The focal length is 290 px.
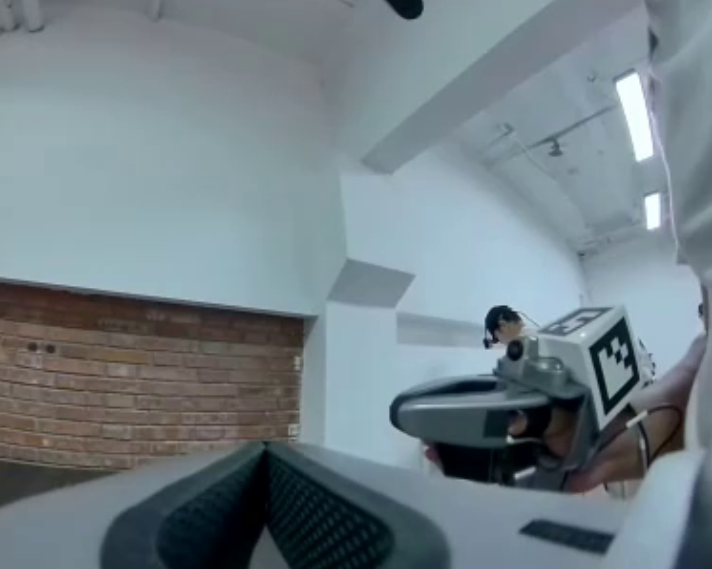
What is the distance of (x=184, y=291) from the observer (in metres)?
0.893

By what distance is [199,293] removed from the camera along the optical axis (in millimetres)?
929

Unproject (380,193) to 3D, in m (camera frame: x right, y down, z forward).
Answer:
(0.125, -0.419, 1.360)

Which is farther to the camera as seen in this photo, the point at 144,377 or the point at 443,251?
the point at 443,251

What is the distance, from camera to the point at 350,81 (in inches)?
57.36

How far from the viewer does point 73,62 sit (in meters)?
0.725

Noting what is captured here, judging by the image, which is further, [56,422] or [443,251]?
[443,251]

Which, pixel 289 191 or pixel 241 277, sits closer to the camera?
pixel 241 277

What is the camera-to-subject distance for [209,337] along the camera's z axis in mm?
1032

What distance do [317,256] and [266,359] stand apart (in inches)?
20.12

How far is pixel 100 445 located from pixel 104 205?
911 mm

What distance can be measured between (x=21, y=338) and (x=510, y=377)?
1.317m

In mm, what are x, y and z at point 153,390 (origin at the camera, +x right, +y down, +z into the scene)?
(-727, 405, 845)

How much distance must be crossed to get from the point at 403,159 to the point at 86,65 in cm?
159.6

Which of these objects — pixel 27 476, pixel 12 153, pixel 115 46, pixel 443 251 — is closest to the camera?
pixel 27 476

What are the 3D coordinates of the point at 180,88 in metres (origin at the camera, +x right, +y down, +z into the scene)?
(-0.767, -0.977, 1.062)

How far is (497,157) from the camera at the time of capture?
2748 mm

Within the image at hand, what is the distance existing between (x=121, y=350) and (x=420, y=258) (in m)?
1.623

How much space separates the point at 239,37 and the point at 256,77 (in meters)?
0.410

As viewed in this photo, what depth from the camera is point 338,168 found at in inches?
48.79

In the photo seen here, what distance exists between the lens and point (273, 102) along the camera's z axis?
1401mm

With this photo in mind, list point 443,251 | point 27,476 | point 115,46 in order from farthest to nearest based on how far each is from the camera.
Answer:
1. point 443,251
2. point 115,46
3. point 27,476

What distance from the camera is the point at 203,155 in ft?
3.485
